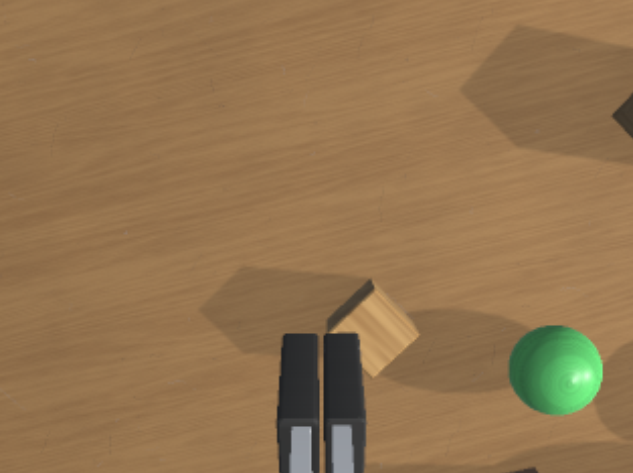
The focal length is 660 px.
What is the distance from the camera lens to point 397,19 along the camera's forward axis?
0.289 meters

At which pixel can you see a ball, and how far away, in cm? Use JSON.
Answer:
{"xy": [555, 370], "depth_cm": 26.4}

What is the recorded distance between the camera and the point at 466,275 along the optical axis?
29.9cm

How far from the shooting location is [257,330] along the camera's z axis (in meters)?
0.304

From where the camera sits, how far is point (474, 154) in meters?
0.294

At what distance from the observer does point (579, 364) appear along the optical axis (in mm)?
264

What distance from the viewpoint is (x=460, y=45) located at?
0.290m
